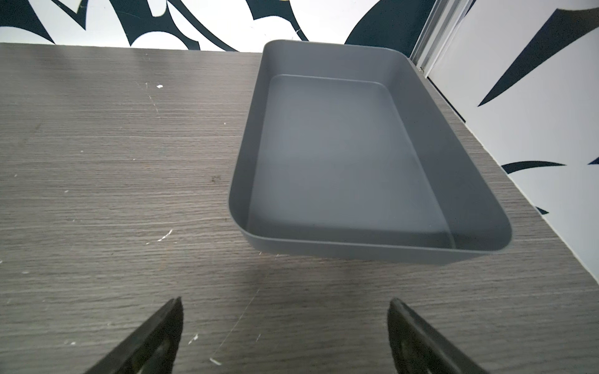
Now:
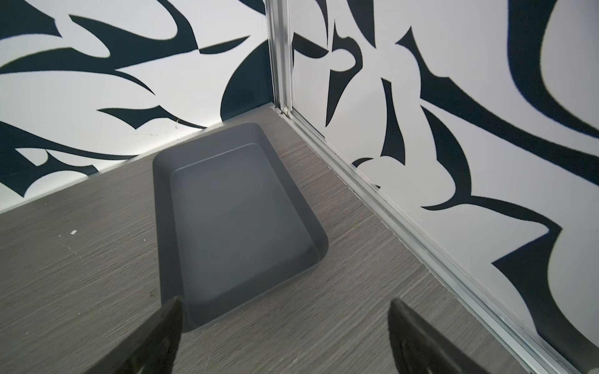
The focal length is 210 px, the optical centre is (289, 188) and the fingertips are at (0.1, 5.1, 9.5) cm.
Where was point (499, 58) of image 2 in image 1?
out of view
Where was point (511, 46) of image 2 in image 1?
out of view
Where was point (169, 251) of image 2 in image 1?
[251, 149]
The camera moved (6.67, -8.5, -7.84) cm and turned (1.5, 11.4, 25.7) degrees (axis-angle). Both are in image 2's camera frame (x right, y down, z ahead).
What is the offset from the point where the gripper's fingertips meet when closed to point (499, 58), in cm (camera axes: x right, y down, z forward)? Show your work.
In image 1: out of view, so can't triangulate
Estimated depth ≈ 19.2 cm
Right of the camera ≈ 19.2 cm
Down from the camera ≈ -11.1 cm
Offset = (right, down, depth) − fingertips = (19.2, -11.1, 19.2) − (0.1, 5.1, 9.5) = (19.1, -16.2, 9.7) cm
Would the fingertips close on that exact spot? no
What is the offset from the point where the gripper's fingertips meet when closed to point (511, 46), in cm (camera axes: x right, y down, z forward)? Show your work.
In image 1: out of view, so can't triangulate
Estimated depth ≈ 18.3 cm
Right of the camera ≈ 19.4 cm
Down from the camera ≈ -11.5 cm
Offset = (right, down, depth) − fingertips = (19.4, -11.5, 18.3) − (0.1, 5.1, 9.5) = (19.3, -16.6, 8.8) cm
Would the fingertips close on that exact spot? no
